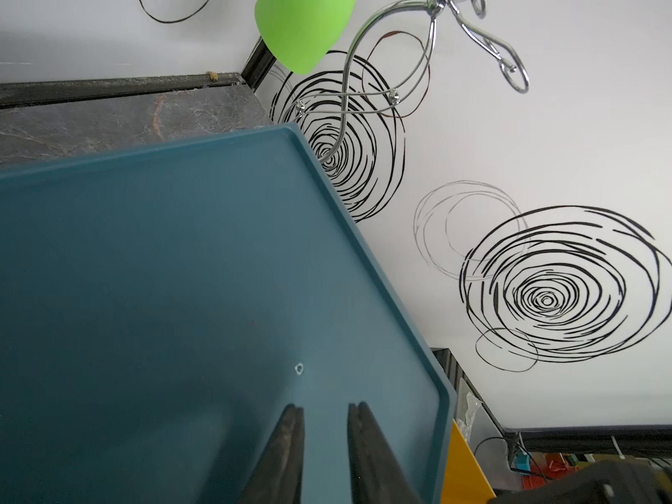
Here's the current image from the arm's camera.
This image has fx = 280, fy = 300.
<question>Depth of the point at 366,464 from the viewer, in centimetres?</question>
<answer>6.7 centimetres.</answer>
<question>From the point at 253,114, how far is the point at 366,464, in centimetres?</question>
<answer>Around 55.4 centimetres, point to point.</answer>
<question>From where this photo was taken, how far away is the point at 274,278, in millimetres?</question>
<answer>Depth: 121 millimetres.</answer>
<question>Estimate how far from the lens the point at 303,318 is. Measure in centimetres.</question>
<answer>Roughly 12.6 centimetres from the viewpoint.</answer>
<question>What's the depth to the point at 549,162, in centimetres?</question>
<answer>Its depth is about 46.1 centimetres.</answer>
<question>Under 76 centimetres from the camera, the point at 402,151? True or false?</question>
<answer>True</answer>
